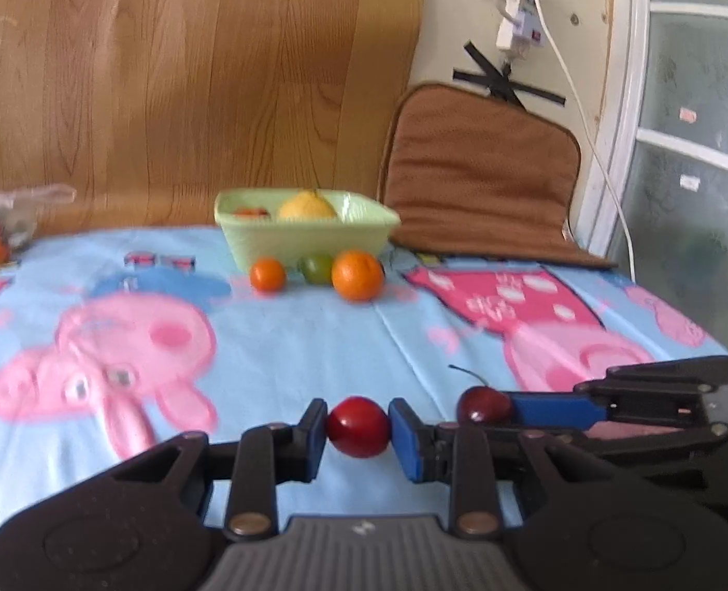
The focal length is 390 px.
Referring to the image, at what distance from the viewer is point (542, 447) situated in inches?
3.38

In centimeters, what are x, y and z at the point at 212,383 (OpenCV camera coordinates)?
(-8.3, 4.7, 19.6)

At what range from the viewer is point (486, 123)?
526 mm

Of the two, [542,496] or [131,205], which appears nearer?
[542,496]

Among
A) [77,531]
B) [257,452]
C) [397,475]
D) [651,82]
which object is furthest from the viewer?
[651,82]

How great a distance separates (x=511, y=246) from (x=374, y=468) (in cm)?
41.4

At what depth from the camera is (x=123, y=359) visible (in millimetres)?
199

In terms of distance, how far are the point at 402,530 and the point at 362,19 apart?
53.3cm

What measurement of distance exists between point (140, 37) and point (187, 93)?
113 mm

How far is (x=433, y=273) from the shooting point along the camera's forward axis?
383 mm

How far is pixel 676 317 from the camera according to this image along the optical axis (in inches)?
14.89

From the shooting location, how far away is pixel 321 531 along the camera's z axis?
5.4 cm

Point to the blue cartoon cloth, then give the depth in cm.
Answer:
[301, 335], 25.2 cm

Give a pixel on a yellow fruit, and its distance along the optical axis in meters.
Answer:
(307, 206), 0.363 meters

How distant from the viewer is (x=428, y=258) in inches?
16.80

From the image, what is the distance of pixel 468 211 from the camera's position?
57.8 cm

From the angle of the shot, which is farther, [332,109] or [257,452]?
[332,109]

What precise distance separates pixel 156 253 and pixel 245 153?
0.663 ft

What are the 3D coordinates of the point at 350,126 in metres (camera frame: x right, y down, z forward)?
(-0.019, -0.235, 0.500)
